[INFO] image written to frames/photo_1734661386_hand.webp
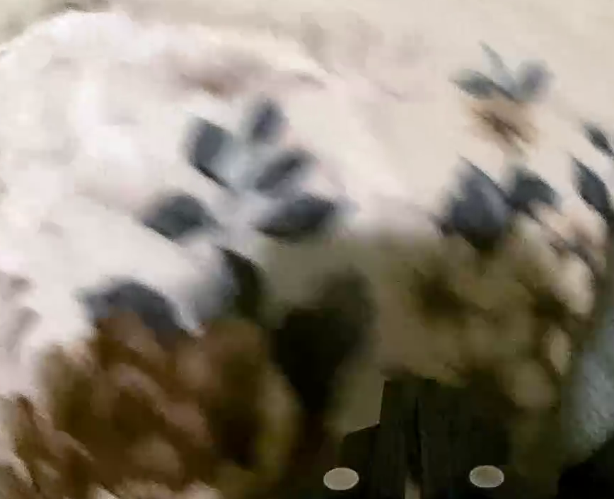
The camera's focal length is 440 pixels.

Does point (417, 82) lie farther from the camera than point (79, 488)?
yes
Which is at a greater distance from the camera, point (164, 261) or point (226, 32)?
point (226, 32)
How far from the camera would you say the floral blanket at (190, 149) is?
165 mm
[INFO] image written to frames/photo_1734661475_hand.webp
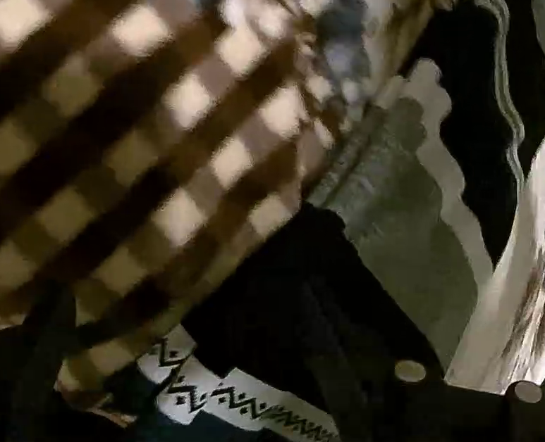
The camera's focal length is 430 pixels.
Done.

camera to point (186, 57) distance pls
149 mm
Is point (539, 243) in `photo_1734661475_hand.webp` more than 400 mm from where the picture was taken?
yes
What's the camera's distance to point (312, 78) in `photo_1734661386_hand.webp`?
179 mm
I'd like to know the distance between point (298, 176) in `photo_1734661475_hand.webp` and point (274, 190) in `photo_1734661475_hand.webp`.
14 mm
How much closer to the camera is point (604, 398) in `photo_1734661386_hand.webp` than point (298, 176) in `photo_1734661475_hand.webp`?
61 mm
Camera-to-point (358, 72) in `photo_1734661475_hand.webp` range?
204 mm
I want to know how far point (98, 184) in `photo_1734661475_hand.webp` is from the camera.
145 mm
